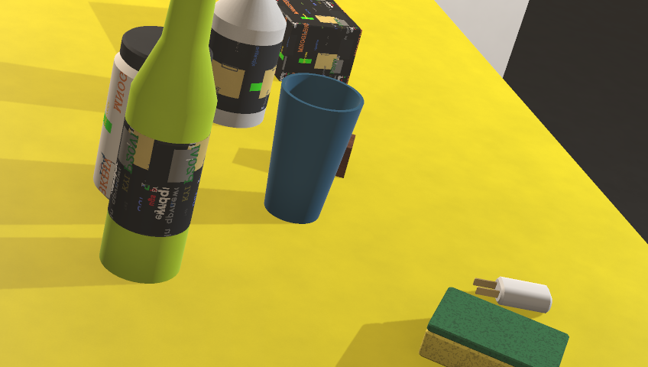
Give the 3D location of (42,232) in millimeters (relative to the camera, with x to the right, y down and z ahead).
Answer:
(-208, 36, 888)

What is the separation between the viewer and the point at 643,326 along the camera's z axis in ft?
3.226

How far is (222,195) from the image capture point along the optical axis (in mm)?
1002

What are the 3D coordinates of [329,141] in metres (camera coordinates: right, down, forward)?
(0.005, -0.033, 0.949)

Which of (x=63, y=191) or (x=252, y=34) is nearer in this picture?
(x=63, y=191)

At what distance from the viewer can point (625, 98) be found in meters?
3.398

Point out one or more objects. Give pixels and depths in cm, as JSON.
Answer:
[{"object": "plug", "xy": [516, 293], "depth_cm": 94.9}, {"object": "box", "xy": [317, 40], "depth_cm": 123.0}]

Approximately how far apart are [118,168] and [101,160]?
110 millimetres

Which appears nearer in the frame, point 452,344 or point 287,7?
point 452,344

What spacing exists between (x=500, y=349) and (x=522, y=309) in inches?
4.68

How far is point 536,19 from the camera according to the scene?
12.591 ft

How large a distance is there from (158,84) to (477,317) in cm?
28.6

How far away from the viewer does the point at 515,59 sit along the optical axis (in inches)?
136.16

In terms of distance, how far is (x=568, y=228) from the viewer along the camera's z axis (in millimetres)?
1106

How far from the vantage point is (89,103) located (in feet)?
3.576

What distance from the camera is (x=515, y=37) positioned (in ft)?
10.385

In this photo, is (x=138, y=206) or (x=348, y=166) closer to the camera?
(x=138, y=206)

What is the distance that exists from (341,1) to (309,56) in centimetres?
28.7
